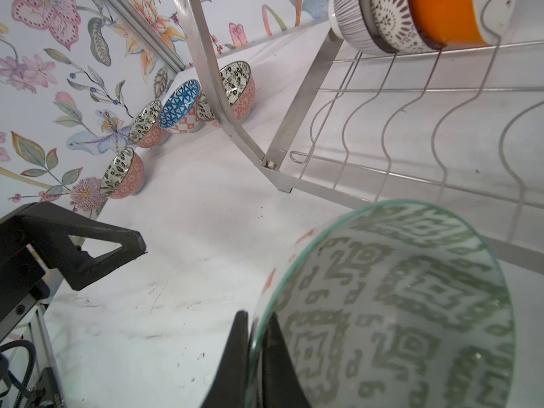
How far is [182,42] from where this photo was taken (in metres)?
0.620

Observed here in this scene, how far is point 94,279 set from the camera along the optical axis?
16.5 cm

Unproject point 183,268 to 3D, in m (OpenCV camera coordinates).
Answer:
(-0.135, 0.090, 0.337)

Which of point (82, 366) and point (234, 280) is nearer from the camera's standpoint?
point (234, 280)

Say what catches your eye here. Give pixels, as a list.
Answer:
- green-patterned bowl (394, 300)

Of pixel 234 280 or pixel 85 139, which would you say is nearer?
pixel 234 280

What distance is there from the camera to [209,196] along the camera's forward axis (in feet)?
1.217

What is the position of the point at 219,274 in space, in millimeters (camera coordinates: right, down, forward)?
(-71, 87, 300)

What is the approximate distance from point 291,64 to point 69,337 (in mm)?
636

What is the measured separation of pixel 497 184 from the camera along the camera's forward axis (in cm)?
19.7

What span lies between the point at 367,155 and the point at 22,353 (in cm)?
74.6

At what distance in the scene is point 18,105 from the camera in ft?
1.486

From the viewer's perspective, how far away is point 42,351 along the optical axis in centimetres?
42.7

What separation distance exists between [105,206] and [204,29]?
580 mm

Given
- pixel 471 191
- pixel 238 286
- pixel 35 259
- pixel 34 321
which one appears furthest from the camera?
pixel 34 321

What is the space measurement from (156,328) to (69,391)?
0.209m

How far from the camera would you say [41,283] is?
0.160 m

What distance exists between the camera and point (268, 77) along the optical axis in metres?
0.415
